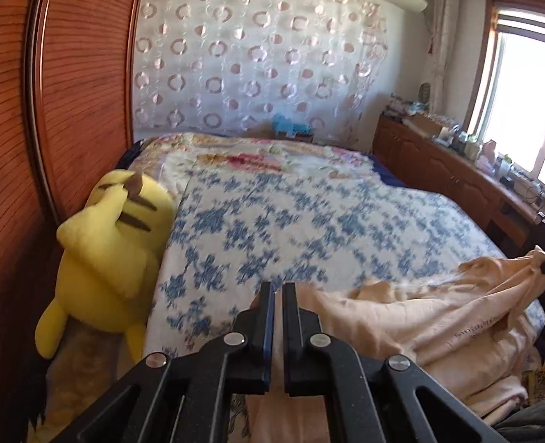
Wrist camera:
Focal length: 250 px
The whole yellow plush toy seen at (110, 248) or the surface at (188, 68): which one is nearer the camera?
whole yellow plush toy seen at (110, 248)

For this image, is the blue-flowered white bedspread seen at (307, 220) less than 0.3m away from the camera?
no

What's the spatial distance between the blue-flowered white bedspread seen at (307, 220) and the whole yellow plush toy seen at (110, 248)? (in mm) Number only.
327

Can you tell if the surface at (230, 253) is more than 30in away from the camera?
no

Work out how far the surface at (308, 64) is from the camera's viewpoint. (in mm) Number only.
1823

